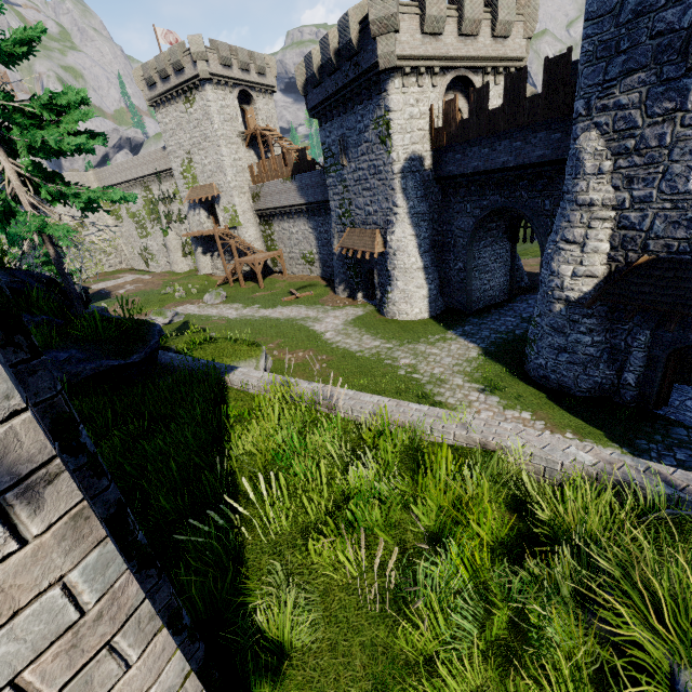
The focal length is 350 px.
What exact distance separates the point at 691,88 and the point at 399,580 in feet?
44.5

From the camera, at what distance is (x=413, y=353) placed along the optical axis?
1881 centimetres

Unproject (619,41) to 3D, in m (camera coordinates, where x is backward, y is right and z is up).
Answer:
(-9.95, 7.85, 8.76)

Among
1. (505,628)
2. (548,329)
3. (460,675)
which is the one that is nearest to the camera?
(460,675)

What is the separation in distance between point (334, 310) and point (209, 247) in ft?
87.6

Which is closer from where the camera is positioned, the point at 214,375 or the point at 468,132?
the point at 214,375

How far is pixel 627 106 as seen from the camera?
403 inches

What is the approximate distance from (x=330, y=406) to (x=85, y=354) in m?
5.46

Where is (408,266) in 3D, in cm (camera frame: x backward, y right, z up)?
(-2211, 397, 508)

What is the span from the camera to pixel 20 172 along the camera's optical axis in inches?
332

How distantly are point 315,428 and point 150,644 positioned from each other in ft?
13.2

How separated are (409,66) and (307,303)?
1768cm

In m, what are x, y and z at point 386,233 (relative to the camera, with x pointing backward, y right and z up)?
(-22.83, 2.68, 7.45)

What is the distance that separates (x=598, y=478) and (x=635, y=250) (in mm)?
10345

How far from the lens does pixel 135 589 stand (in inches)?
54.0

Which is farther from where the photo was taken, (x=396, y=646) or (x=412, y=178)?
(x=412, y=178)

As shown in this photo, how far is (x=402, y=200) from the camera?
68.7ft

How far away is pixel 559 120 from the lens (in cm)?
1442

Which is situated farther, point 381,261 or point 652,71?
point 381,261

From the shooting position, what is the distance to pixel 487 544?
3.58m

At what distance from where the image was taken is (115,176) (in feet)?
174

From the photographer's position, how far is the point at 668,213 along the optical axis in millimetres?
10156

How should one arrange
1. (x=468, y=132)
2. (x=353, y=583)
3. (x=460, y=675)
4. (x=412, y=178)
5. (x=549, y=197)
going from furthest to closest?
1. (x=412, y=178)
2. (x=468, y=132)
3. (x=549, y=197)
4. (x=353, y=583)
5. (x=460, y=675)
